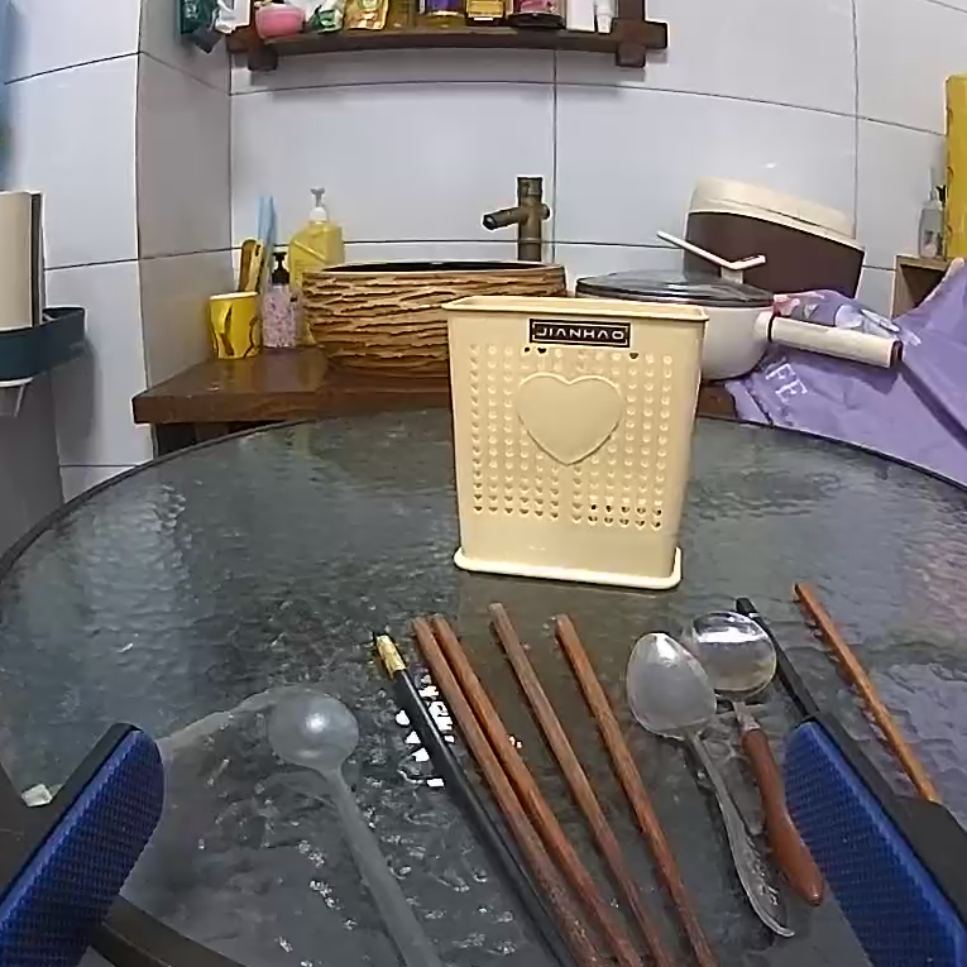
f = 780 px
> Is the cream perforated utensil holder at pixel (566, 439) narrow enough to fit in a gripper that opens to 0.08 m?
No
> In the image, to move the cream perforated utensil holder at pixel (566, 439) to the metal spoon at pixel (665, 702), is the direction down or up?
down
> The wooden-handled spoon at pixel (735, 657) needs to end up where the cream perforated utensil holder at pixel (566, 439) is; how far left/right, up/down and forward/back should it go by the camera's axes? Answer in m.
0.067 to the left / 0.103 up / 0.087 forward
